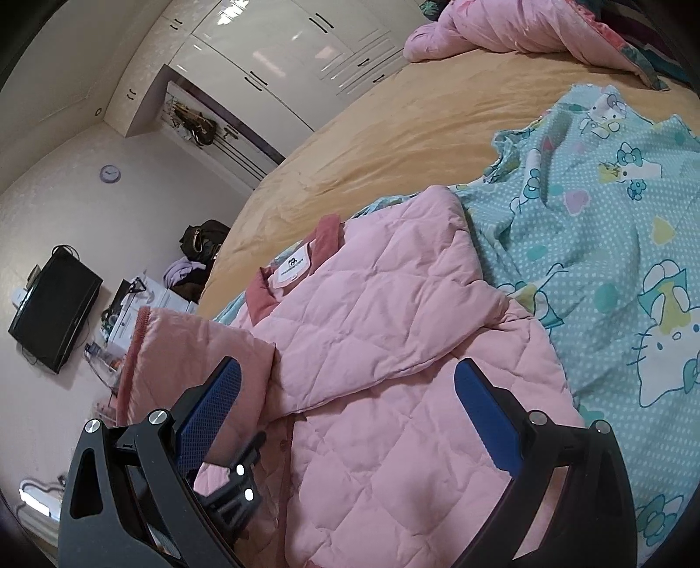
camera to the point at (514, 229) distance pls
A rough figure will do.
23 cm.

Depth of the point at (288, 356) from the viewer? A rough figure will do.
30 cm.

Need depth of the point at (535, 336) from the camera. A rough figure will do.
16 cm.

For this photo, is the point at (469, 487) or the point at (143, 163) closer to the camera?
The point at (469, 487).

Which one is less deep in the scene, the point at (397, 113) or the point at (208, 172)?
The point at (397, 113).

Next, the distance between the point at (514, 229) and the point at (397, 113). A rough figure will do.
66 cm.

